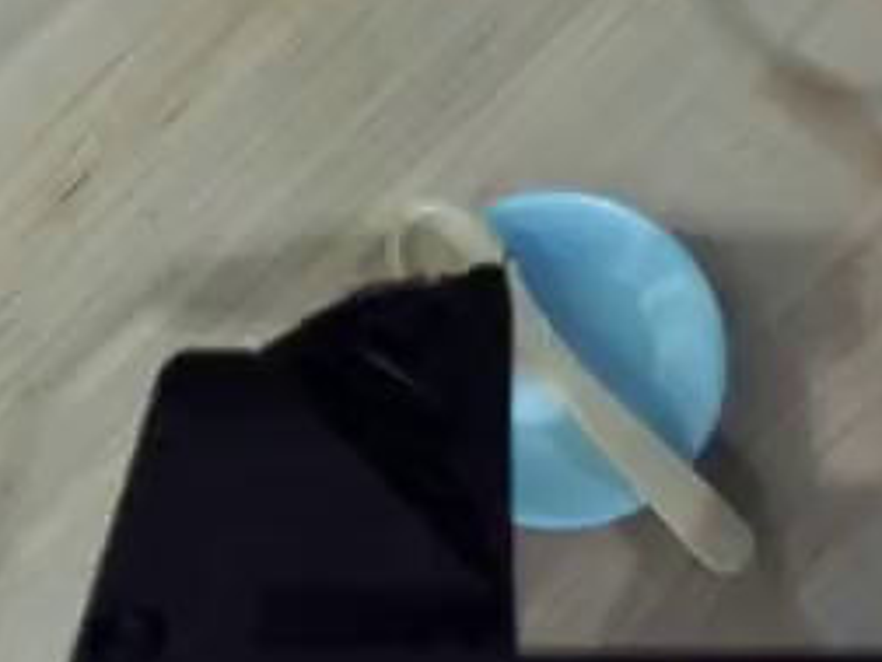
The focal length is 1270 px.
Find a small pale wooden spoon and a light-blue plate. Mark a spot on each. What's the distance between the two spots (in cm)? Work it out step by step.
Small pale wooden spoon: at (442, 239), depth ≈ 29.6 cm
Light-blue plate: at (614, 278), depth ≈ 30.6 cm
Gap across the image ≈ 4.2 cm
Depth gap = 30.6 - 29.6 = 1.0 cm
Straight-line distance = √(gap across the image² + depth gap²) = √(4.2² + 1.0²) = 4.3 cm
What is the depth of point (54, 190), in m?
0.31
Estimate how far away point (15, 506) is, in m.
0.30
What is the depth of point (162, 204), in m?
0.31
